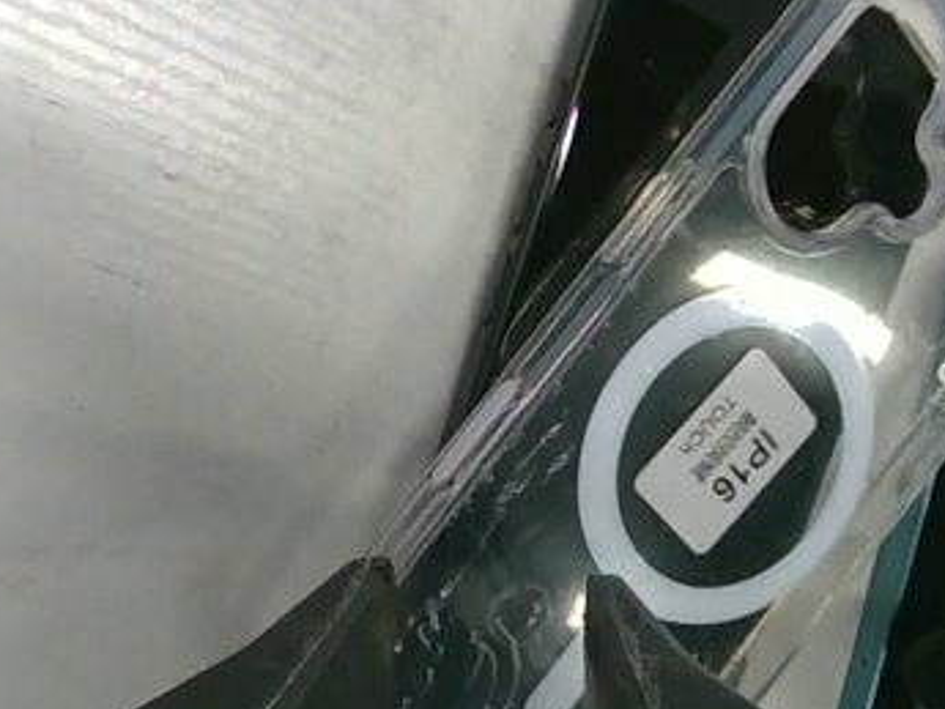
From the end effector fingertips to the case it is 2.0in.
